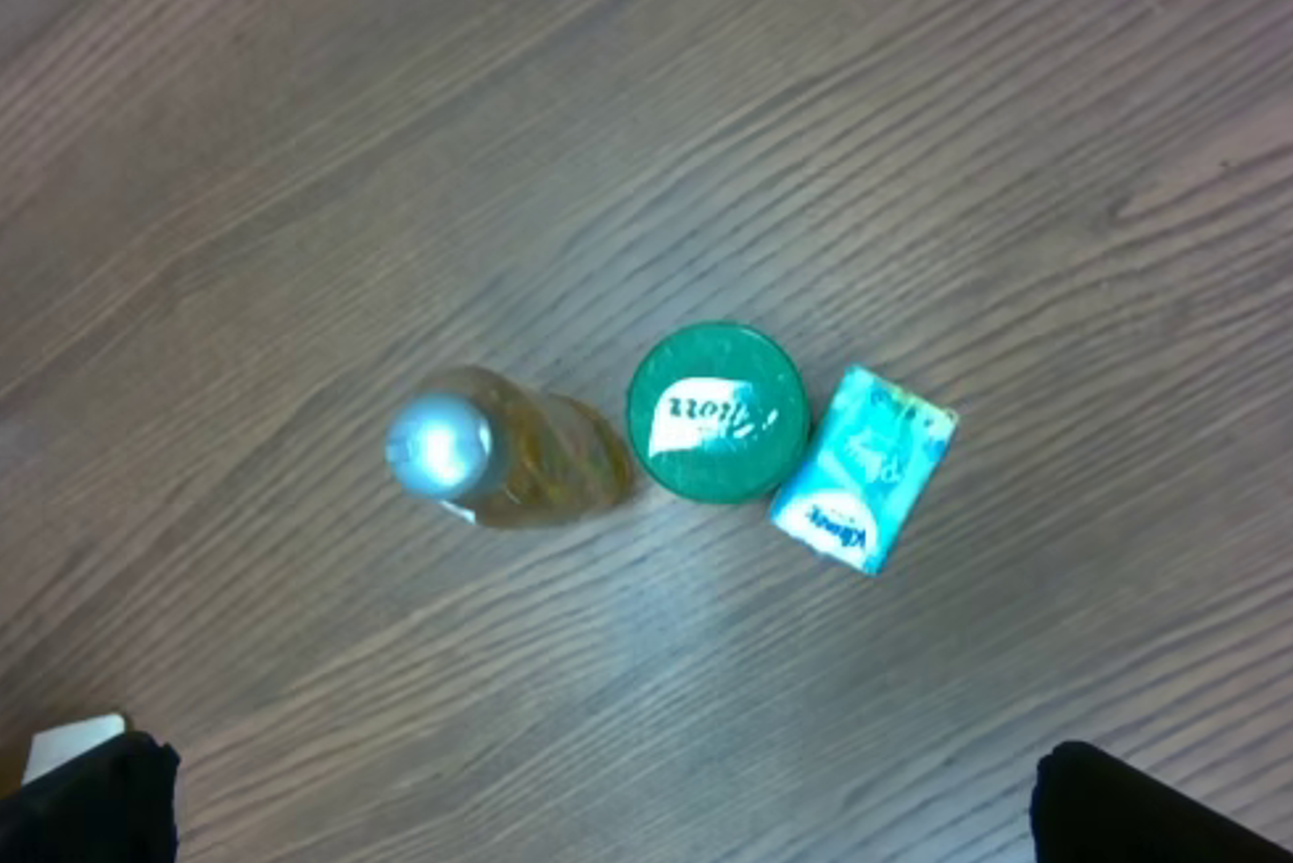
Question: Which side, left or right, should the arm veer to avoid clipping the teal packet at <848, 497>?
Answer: left

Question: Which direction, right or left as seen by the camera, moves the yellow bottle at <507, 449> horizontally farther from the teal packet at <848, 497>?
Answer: left

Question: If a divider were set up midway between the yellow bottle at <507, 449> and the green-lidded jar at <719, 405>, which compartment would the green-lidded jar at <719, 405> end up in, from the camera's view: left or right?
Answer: right

